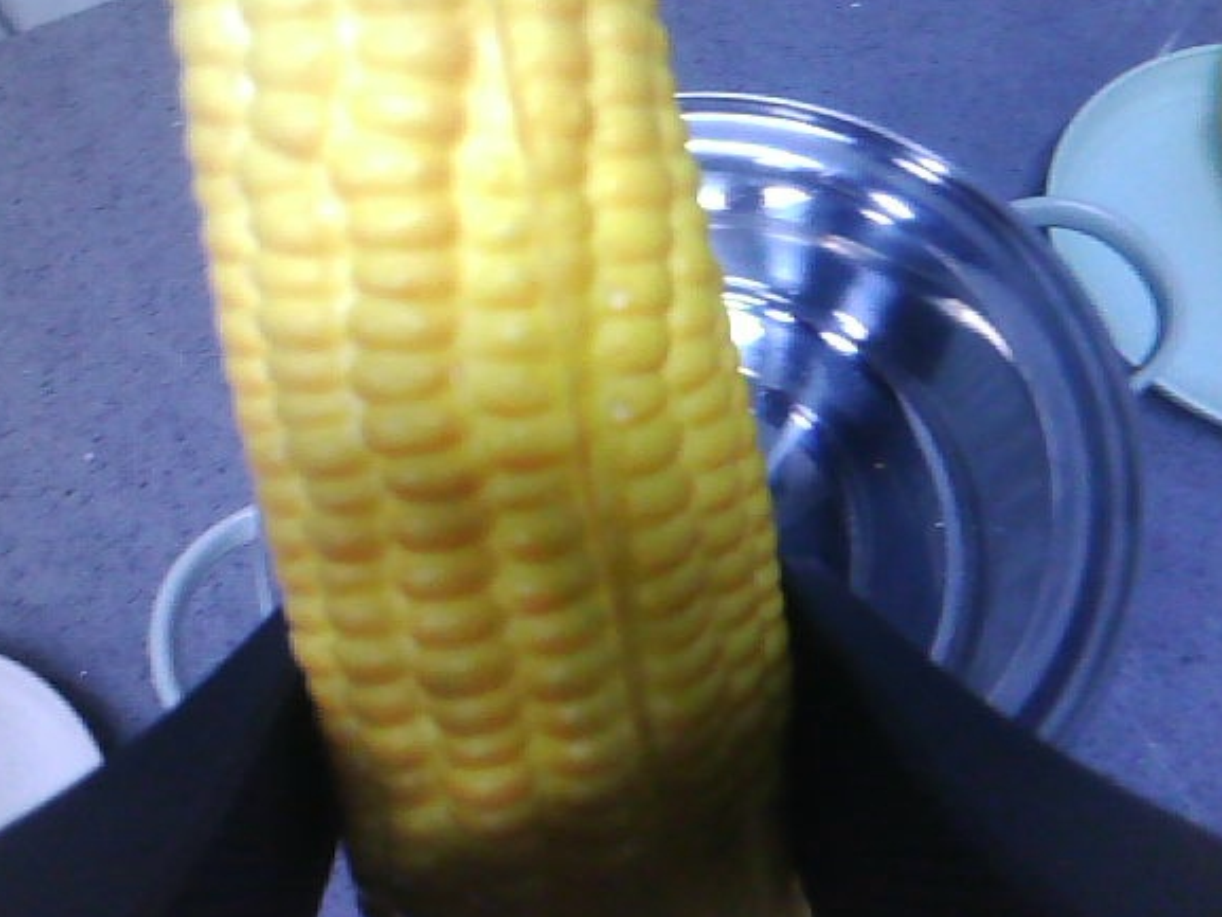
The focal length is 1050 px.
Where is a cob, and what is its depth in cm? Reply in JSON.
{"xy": [494, 422], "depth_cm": 8.1}
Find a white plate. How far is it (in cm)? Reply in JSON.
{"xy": [1140, 153], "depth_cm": 46.2}
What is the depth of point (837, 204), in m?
0.328
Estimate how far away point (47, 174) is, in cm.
51.7
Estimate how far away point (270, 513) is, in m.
0.089
